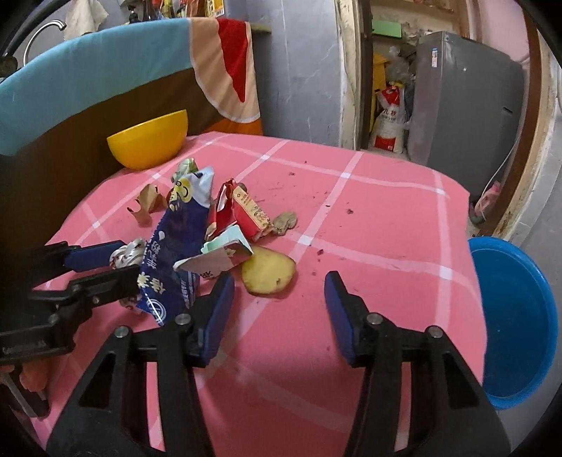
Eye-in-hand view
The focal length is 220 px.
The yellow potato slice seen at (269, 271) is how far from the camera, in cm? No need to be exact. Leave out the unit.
13

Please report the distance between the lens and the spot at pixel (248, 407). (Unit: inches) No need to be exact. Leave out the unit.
3

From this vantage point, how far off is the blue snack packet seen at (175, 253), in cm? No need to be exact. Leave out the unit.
12

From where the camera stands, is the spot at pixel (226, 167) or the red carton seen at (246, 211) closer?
red carton seen at (246, 211)

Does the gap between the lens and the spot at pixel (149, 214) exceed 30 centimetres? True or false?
false

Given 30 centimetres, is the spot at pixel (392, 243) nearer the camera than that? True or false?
true

